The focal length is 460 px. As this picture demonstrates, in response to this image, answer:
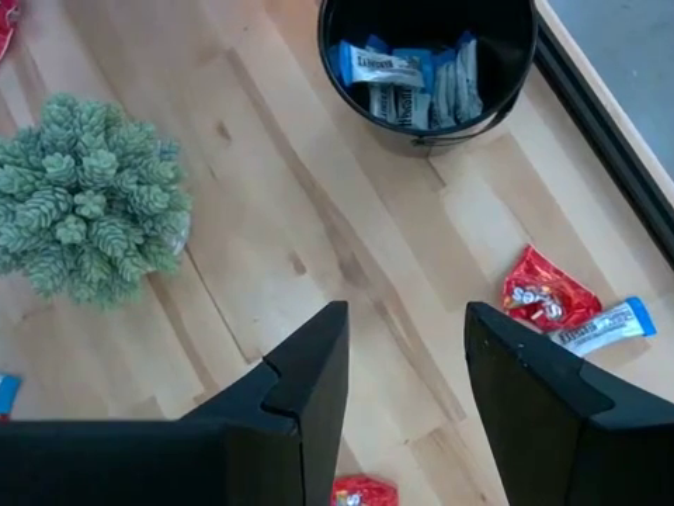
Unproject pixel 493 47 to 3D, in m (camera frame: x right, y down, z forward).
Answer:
(0.128, -0.168, 0.361)

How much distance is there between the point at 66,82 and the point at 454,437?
1.611ft

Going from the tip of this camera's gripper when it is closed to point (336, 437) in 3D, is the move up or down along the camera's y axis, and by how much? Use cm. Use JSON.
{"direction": "down", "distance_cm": 1.8}

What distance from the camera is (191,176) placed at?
0.43 meters

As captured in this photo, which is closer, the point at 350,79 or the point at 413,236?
the point at 350,79

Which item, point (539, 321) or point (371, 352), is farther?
point (371, 352)

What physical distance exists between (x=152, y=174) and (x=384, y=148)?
0.19 meters

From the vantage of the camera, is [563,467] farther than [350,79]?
No

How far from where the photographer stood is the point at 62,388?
435mm

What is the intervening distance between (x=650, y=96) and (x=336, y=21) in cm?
122.3

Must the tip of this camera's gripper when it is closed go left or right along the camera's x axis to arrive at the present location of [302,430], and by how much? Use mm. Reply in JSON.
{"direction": "left", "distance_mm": 24}

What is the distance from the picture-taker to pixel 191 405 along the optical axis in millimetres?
416

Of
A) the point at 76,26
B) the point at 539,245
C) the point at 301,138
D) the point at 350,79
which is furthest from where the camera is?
the point at 76,26

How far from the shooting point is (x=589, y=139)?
380 millimetres

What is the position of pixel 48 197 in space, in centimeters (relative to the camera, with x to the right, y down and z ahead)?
(-17.9, -3.5, 29.9)

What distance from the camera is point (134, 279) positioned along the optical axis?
33.3 cm

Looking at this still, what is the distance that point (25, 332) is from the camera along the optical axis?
0.44 metres

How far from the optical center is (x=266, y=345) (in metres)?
0.41

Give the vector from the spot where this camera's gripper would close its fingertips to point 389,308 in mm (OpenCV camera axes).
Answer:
(27, 31, 290)

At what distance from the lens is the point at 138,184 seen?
0.34 m

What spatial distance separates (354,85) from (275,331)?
218 millimetres

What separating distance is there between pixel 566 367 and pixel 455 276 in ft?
1.07

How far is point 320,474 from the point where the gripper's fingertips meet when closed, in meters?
0.04

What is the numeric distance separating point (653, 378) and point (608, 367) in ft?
0.12

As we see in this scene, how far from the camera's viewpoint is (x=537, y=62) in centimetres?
39.4

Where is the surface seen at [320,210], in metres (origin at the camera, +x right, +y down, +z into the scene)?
(-0.013, -0.039, 0.414)

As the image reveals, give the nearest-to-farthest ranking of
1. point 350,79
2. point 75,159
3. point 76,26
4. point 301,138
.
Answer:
point 75,159 < point 350,79 < point 301,138 < point 76,26
